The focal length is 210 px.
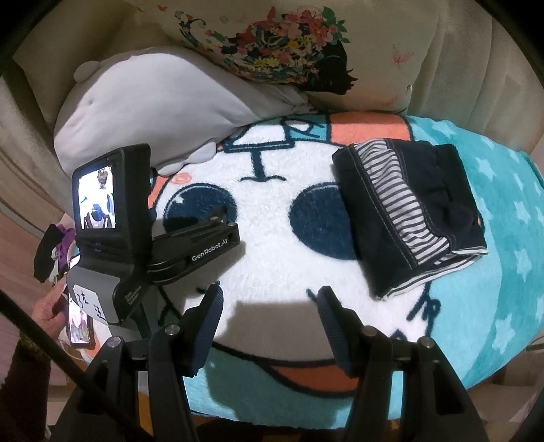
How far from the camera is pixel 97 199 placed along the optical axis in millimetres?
109

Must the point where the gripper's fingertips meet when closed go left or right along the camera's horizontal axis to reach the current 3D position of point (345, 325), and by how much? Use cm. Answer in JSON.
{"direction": "right", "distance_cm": 3.3}

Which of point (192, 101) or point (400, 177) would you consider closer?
point (400, 177)

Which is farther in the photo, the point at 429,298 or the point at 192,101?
the point at 192,101

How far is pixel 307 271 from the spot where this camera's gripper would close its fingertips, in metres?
0.066

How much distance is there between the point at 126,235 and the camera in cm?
10.8

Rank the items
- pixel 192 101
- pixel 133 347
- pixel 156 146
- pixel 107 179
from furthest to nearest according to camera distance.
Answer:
pixel 156 146 → pixel 192 101 → pixel 107 179 → pixel 133 347

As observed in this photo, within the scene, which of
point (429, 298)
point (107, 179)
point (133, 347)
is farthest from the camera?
point (429, 298)

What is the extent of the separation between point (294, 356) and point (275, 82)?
0.326m

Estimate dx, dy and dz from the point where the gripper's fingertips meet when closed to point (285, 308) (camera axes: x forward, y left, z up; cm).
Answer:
(4.5, -1.3, -3.0)

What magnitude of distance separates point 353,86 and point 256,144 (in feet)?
0.523

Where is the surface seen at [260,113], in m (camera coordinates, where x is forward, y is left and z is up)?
(0.268, 0.012, 0.172)

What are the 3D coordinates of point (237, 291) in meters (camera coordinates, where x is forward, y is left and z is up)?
(0.189, 0.030, -0.056)

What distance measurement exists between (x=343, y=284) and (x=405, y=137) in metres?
0.235

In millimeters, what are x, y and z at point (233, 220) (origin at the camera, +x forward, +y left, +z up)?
(225, 39, 13)

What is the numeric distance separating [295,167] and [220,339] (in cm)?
20.4

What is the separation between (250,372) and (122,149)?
19.8cm

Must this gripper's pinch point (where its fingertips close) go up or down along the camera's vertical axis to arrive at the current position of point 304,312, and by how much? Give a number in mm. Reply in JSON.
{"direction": "down", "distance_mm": 32}

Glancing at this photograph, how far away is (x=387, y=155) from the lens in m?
0.165

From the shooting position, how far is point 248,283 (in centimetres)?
19.1

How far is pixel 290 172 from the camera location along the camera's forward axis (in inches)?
9.38

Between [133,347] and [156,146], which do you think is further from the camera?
[156,146]

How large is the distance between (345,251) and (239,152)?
7.41 inches

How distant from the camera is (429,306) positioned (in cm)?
14.4

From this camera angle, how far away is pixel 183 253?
0.137m

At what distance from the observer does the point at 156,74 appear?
171 mm

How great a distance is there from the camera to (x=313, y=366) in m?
0.147
